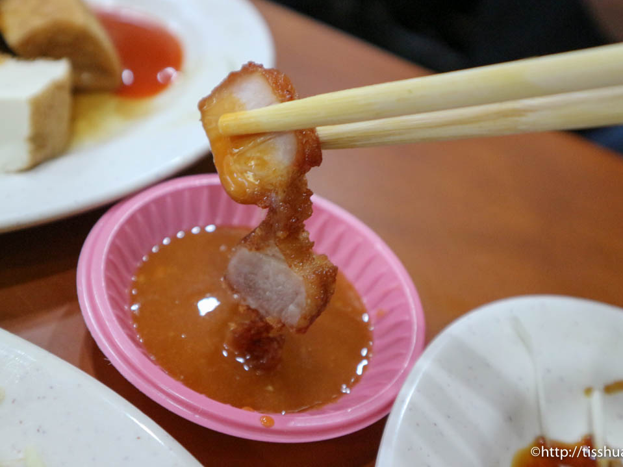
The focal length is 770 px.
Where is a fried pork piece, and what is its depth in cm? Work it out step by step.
Position in the image: (286, 201)
Endpoints: (249, 65), (272, 362)
Apparent span = sqrt((272 - 249)^2 + (362 - 65)^2) = 298 px
Real span ≈ 6.2 cm
Depth = focal length * real span / apparent span = 770 * 6.2 / 298 = 16.0 cm
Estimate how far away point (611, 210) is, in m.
0.266
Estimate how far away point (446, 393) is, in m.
0.169
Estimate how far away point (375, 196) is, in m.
0.249
